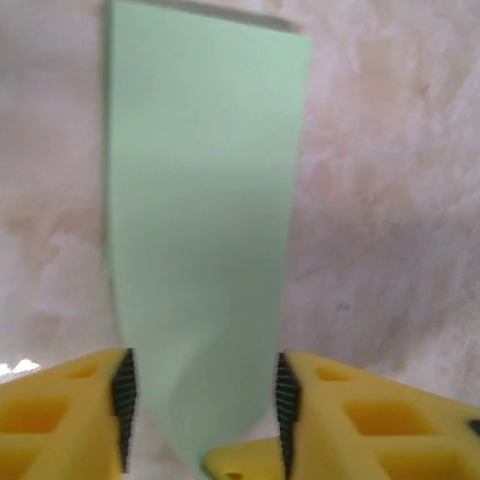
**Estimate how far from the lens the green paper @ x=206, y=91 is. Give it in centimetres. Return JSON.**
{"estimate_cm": 18.6}

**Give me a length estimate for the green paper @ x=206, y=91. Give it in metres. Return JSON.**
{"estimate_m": 0.183}

